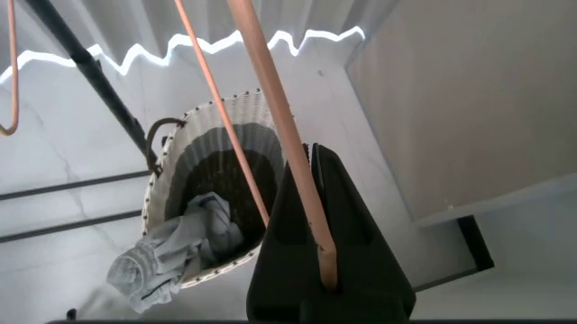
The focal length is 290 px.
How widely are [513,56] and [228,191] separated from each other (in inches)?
38.39

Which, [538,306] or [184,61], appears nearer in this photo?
[538,306]

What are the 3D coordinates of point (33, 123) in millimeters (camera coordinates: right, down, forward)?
(-951, -147, 1077)

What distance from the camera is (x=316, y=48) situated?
144.9 centimetres

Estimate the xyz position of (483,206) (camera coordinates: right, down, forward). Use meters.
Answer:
(0.632, 0.141, 0.917)

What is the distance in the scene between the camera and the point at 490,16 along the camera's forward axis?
2.664 feet

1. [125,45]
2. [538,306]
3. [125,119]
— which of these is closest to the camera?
[125,119]

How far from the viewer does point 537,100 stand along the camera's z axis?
0.74 m

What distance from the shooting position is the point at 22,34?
1032mm

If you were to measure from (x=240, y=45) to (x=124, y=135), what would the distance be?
64.2 centimetres

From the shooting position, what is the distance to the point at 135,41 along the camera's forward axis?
1178 millimetres

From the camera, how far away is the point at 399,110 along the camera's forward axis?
117.8 cm

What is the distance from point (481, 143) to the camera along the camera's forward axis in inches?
35.19

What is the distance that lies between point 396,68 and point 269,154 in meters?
0.63

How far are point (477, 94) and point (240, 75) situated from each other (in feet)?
3.03

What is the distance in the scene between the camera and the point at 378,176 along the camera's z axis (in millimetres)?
1272

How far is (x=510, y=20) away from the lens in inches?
30.33

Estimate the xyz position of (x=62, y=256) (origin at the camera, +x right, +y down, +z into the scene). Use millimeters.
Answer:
(-747, 313, 957)

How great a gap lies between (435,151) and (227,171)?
0.77 metres

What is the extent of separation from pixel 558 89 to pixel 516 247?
2.006ft

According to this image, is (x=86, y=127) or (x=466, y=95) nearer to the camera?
(x=466, y=95)

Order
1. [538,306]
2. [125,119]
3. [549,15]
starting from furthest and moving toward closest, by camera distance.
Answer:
[538,306] → [549,15] → [125,119]
